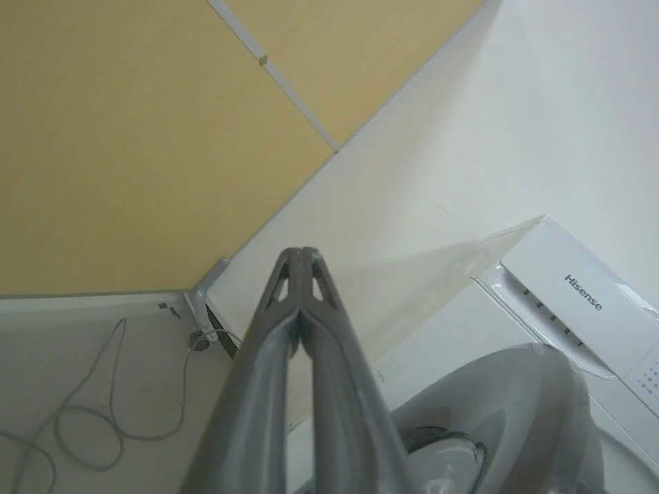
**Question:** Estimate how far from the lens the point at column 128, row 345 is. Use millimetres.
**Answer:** Around 893 millimetres

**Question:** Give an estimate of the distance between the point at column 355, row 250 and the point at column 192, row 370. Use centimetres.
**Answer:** Around 62.3 centimetres

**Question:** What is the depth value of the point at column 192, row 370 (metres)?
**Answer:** Around 1.005 metres

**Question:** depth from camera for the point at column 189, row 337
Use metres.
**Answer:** Around 1.095 metres

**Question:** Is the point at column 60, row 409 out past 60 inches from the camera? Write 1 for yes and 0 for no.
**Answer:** 0

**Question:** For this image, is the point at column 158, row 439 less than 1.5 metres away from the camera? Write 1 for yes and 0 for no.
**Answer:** 1

